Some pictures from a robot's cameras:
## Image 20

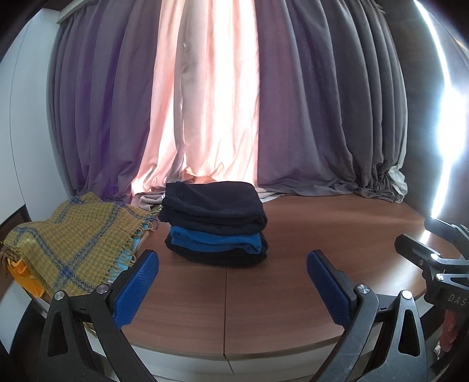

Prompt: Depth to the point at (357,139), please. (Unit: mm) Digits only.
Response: 609

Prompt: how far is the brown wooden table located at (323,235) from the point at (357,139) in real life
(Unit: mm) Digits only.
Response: 449

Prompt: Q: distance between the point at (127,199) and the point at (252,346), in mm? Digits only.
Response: 734

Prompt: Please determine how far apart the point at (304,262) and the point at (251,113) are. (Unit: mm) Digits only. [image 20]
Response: 514

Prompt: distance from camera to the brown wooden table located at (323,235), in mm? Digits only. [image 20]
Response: 546

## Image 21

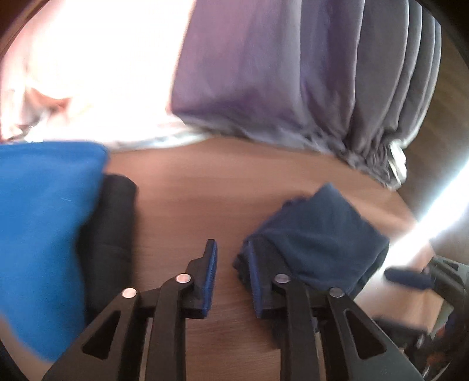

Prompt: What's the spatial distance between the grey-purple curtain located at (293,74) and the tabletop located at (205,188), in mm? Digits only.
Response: 277

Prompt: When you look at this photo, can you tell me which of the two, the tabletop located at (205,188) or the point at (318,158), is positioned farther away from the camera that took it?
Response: point at (318,158)

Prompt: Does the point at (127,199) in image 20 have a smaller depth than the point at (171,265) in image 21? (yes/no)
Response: No.

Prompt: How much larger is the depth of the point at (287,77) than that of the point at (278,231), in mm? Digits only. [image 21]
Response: 72

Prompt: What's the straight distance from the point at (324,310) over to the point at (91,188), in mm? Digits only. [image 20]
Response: 964

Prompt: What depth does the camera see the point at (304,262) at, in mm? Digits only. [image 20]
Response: 456

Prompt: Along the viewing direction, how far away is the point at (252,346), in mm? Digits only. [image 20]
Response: 251

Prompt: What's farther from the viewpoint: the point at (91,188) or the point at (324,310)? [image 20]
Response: point at (91,188)

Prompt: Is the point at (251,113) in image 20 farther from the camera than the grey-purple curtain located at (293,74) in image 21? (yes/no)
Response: Yes.

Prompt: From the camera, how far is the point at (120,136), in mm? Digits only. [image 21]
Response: 290

